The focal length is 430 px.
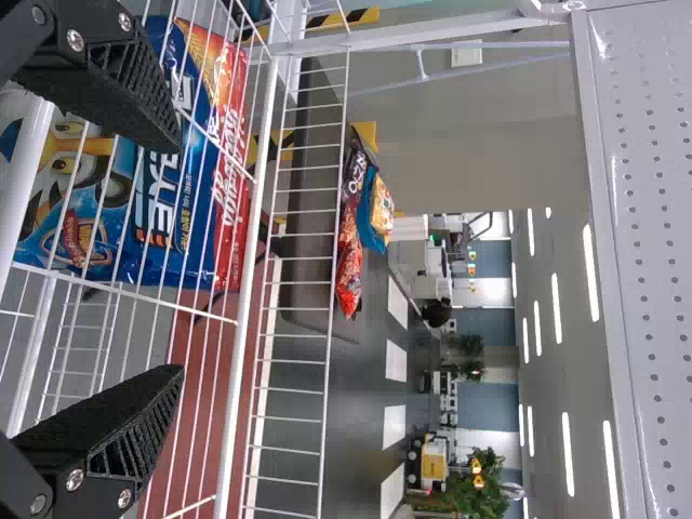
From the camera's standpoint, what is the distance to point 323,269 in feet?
4.013

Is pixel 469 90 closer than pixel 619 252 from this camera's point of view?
No

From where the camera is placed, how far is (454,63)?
1.712 metres

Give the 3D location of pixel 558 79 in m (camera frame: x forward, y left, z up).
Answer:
(1.541, -0.757, 0.650)

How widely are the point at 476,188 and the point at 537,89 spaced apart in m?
0.553

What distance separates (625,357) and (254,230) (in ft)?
1.223

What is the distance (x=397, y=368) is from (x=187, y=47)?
6477 millimetres

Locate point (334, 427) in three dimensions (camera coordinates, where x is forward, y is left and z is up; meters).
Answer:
(3.824, 0.145, -1.539)

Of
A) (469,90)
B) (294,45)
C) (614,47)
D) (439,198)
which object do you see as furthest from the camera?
(439,198)

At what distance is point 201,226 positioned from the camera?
0.426 m

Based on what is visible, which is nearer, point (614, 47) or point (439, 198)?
point (614, 47)

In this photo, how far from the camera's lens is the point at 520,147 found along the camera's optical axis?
169.8 centimetres

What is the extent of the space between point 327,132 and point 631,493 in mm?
1159

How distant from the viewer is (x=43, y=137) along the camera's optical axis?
238mm

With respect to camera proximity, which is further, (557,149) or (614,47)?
(557,149)

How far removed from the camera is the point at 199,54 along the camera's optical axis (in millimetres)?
428

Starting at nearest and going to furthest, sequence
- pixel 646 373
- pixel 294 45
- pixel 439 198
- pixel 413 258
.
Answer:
1. pixel 646 373
2. pixel 294 45
3. pixel 439 198
4. pixel 413 258

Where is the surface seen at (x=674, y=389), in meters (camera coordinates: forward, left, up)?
(0.336, -0.257, -0.106)

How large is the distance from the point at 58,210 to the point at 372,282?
500.0 centimetres

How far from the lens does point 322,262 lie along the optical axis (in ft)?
3.983

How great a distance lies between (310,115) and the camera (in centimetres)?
118.2

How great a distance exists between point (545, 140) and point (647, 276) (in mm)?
1455

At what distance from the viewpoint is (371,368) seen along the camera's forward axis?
5.119 meters
